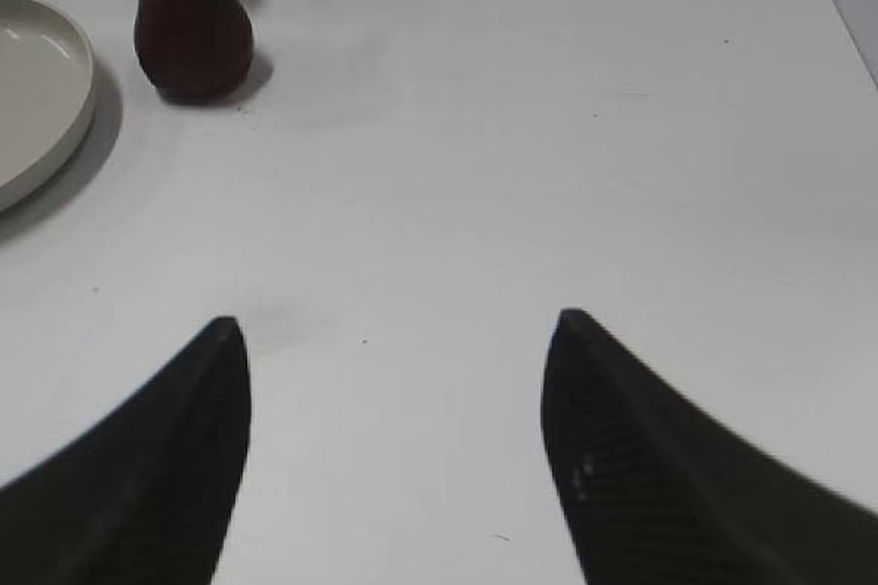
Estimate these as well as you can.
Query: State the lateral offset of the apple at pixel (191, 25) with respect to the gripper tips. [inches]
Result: About 4.3 inches left.
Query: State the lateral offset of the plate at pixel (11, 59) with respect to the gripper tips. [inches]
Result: About 9.4 inches left.
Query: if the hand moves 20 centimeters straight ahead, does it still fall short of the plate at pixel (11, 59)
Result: Yes
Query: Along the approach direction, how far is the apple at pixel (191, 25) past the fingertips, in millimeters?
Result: Roughly 313 millimeters.
